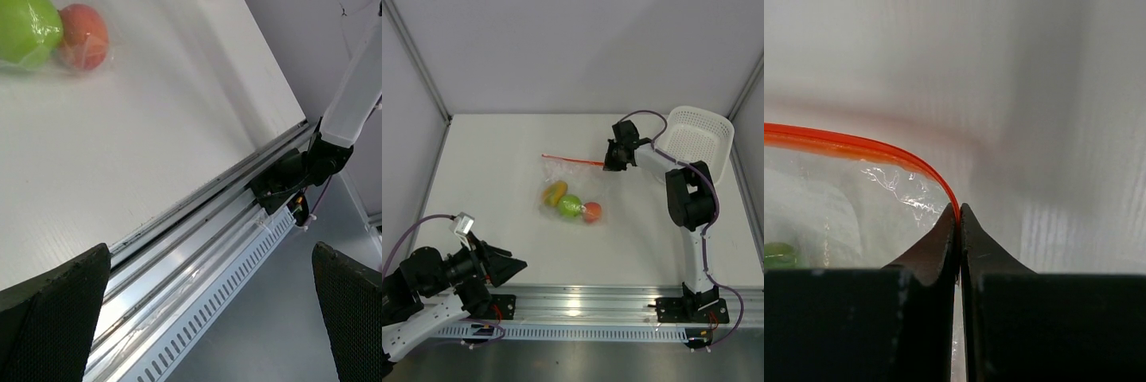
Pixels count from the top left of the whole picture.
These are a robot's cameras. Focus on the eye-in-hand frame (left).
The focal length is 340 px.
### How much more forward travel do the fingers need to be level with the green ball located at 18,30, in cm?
26.5 centimetres

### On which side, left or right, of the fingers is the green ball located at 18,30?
left

